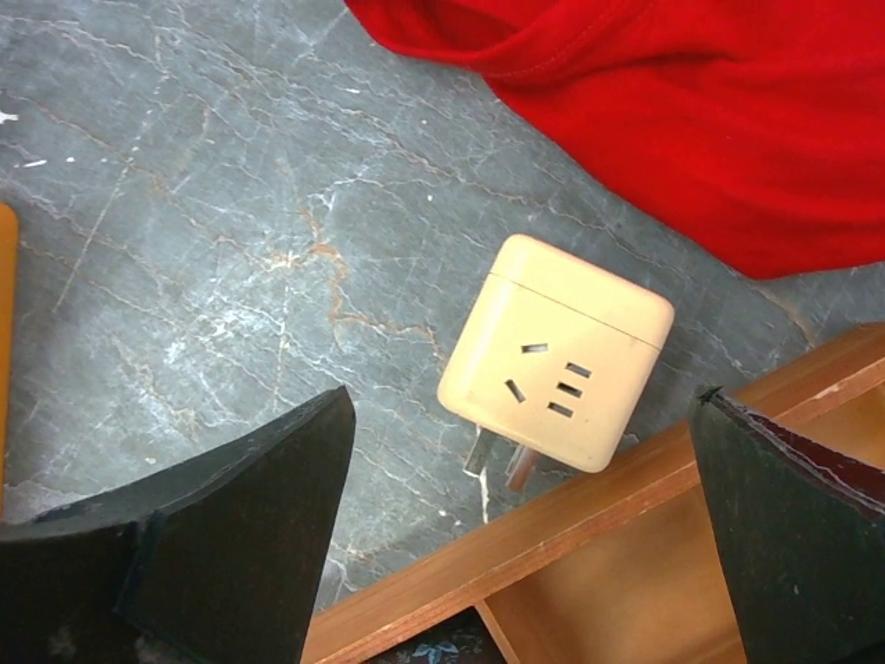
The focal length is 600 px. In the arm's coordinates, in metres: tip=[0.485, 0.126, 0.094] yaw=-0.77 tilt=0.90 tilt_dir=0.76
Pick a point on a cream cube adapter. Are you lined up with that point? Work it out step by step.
Cream cube adapter: pixel (559, 353)
Where the gripper would land if lowered vertically: (516, 392)
Gap right in the picture ≈ 0.012 m
Gap up in the picture ≈ 0.012 m
Picture right, in the arm's axes = (cos(yaw), sin(yaw)) = (cos(-0.77), sin(-0.77)) = (0.718, -0.696)
Picture up, in the arm's axes = (-sin(yaw), cos(yaw)) = (0.696, 0.718)
Move = gap right · picture right + gap up · picture up = 0.012 · (0.718, -0.696) + 0.012 · (0.696, 0.718) = (0.017, 0.000) m
New position = tip + move = (0.485, 0.126) + (0.017, 0.000) = (0.502, 0.126) m
Length of the move = √(0.017² + 0.000²) = 0.017 m
Lined up (within 0.02 m)? 0.017 < 0.02, so yes
